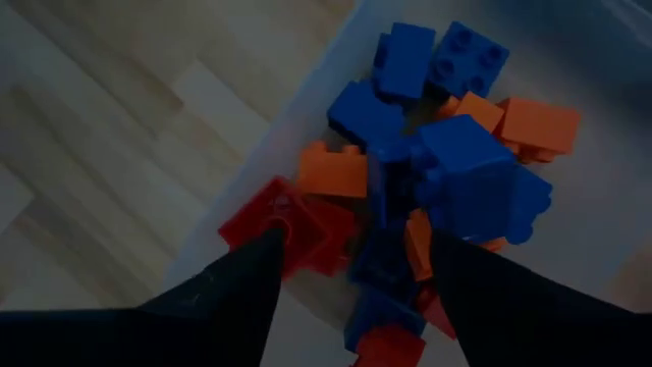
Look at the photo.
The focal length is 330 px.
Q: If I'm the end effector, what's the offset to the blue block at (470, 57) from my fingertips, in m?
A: right 0.056, up 0.058 and forward 0.072
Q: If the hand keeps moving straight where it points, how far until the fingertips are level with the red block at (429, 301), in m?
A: 0.026
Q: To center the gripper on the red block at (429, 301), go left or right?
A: right
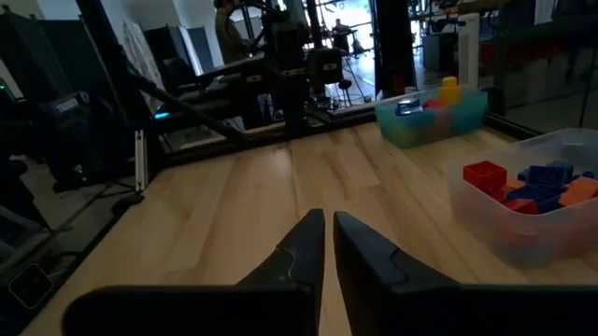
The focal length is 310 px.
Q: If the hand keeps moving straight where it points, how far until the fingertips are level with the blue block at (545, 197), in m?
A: 0.173
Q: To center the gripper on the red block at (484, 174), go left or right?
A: right
